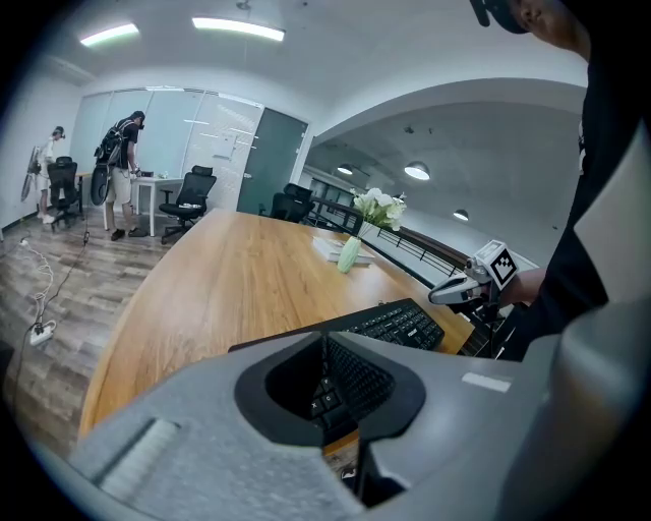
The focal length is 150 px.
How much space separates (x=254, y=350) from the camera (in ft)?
0.25

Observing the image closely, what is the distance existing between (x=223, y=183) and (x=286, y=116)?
5.609ft

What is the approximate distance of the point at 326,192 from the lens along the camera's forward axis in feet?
19.36

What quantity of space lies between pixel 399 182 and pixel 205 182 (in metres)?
6.09

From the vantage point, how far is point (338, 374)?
0.286 ft

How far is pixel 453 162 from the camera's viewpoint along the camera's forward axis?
8.842 ft

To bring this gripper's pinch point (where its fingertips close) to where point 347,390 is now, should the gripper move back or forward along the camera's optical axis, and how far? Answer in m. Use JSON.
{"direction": "back", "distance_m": 0.033}

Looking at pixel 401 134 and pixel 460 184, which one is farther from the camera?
pixel 460 184

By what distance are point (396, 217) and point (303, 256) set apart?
1.126 feet

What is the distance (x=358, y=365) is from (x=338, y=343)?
23 mm

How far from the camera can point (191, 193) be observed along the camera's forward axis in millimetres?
1667

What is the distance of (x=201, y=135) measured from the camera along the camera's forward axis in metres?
1.77

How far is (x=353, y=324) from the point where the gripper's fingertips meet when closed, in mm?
174

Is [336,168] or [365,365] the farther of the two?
[336,168]

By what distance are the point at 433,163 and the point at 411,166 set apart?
5.676 feet

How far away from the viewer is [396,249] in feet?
20.41

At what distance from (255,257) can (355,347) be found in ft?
1.37

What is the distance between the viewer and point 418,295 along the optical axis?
1.872ft

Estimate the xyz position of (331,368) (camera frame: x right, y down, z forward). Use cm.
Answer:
(0.4, 8.0, 9.5)

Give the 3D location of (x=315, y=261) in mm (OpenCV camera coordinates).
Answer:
(-33, 14, 556)

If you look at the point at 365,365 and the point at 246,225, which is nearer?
the point at 365,365

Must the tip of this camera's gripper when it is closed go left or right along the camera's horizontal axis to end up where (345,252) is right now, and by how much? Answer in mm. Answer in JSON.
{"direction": "right", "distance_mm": 62}

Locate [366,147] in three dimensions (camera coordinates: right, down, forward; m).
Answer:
(1.294, -3.409, 4.060)

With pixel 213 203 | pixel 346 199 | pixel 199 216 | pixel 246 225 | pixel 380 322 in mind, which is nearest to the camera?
pixel 380 322

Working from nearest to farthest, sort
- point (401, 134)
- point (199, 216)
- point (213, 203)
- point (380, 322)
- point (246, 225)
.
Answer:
point (380, 322), point (246, 225), point (199, 216), point (213, 203), point (401, 134)

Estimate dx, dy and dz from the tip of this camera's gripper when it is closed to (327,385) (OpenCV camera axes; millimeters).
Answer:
(-5, 108, 50)

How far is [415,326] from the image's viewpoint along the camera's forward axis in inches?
12.04
